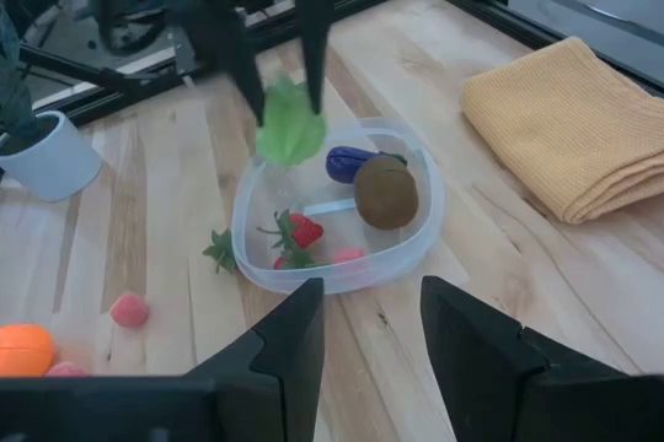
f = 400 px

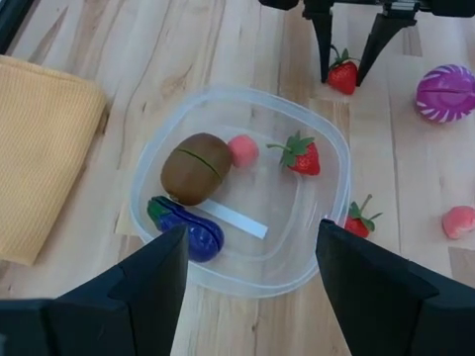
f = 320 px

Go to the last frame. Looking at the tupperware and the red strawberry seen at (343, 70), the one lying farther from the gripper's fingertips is the red strawberry.
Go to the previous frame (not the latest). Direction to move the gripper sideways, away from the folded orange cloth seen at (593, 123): left.
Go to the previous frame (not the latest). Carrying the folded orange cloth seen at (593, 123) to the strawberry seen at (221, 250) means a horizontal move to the left in the frame.
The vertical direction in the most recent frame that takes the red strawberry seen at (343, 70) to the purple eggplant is down.
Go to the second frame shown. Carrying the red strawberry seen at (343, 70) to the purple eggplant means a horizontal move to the left in the frame.
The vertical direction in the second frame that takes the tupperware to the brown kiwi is up.
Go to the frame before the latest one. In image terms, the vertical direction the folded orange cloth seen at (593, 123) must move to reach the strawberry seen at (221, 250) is down.
